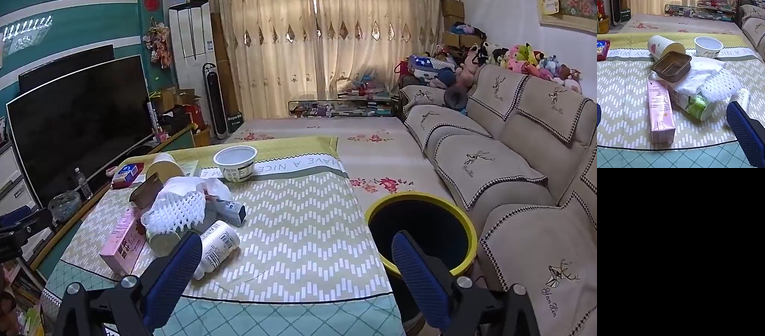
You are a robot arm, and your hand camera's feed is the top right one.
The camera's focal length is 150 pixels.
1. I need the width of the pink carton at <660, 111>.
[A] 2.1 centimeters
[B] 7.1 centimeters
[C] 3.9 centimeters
C
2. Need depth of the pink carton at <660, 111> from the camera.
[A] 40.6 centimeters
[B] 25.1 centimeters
B
